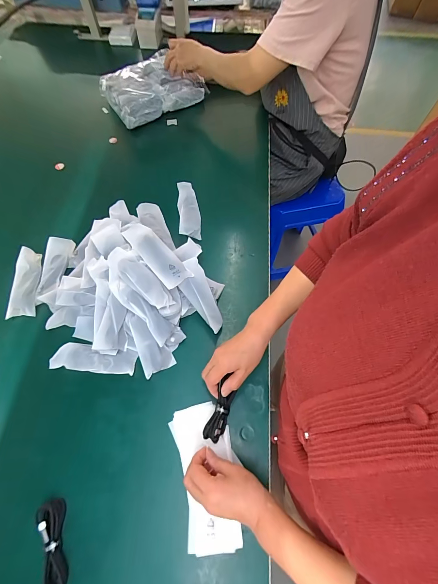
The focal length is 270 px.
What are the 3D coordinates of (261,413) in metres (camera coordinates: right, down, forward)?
(0.077, 0.219, 0.490)

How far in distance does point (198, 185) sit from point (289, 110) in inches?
17.47

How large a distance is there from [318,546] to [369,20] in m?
0.98

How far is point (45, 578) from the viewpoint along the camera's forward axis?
0.39 meters

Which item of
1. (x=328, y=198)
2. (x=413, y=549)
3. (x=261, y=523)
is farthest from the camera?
(x=328, y=198)

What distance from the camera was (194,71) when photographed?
0.85 m

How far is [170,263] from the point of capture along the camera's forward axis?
522 millimetres

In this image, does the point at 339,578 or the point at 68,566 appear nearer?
the point at 339,578

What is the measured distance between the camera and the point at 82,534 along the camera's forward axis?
41.8 cm

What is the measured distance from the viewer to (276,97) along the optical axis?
777 millimetres

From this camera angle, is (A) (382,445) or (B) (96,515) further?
(B) (96,515)

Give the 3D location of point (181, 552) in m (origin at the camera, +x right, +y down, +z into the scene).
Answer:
(-0.057, 0.394, 0.410)

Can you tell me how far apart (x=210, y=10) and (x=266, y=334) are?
52.35 inches

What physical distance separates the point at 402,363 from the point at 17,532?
0.58m

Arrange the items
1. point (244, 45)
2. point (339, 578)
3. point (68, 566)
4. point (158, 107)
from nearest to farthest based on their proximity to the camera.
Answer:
point (339, 578), point (68, 566), point (158, 107), point (244, 45)

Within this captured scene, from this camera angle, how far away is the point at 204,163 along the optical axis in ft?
3.44

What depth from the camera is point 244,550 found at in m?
0.40

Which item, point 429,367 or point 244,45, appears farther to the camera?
point 244,45

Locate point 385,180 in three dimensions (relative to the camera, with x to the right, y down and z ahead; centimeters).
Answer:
(13.0, -8.7, 21.2)

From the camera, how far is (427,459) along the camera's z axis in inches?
5.97

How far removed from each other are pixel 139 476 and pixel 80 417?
0.14m

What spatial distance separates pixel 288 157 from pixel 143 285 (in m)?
0.63

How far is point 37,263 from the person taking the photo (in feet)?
1.97
